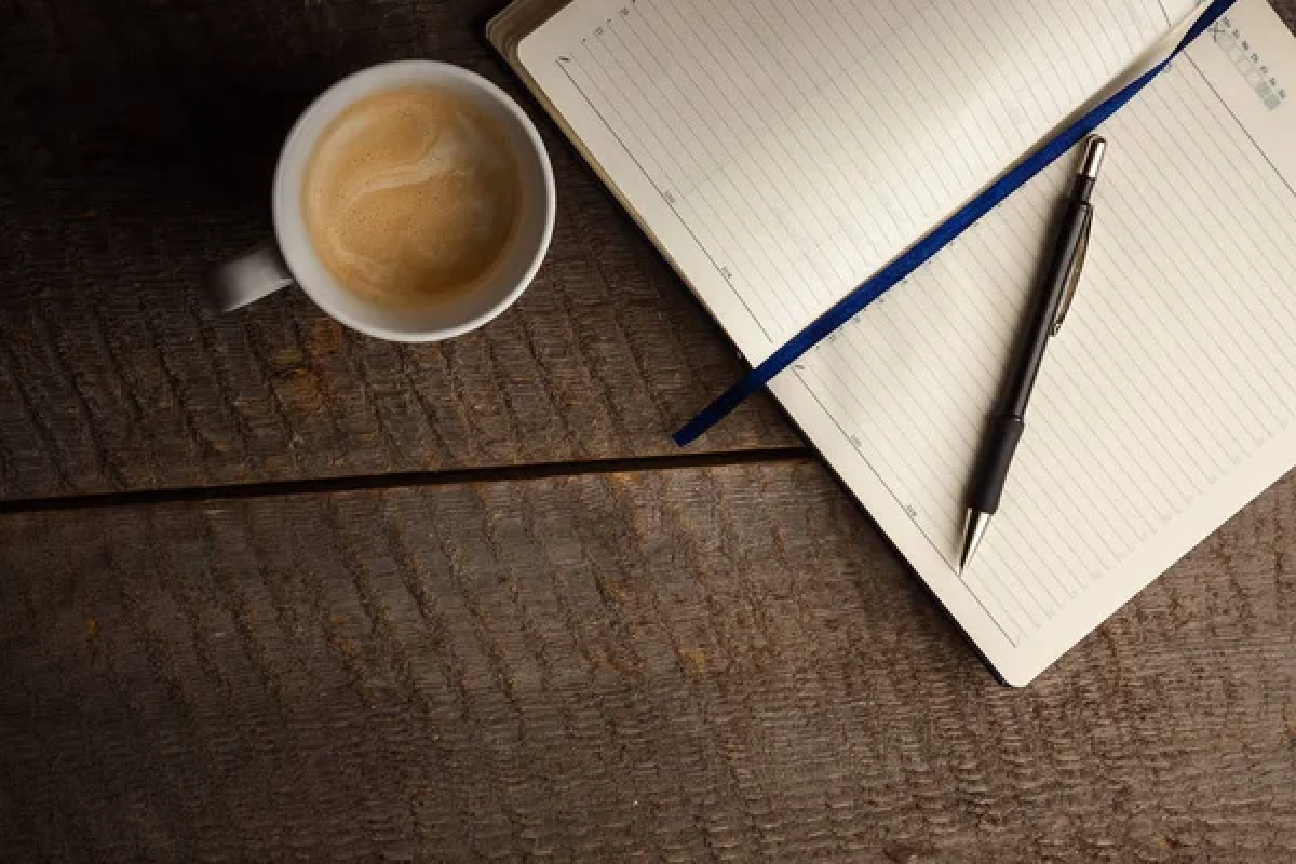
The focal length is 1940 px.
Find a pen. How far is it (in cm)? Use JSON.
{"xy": [1033, 353], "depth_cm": 60.1}
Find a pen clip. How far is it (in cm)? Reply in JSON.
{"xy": [1074, 271], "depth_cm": 60.5}
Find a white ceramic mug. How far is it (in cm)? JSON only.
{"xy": [314, 268], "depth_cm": 54.9}
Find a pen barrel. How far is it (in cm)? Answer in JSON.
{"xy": [1044, 309], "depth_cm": 60.1}
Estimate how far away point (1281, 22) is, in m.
0.603
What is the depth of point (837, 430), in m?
0.607
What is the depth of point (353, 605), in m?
0.613
